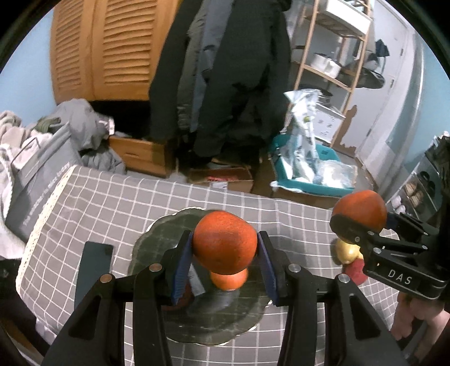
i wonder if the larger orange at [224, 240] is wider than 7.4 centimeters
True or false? false
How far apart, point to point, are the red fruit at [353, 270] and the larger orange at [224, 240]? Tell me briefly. About 39.1 centimeters.
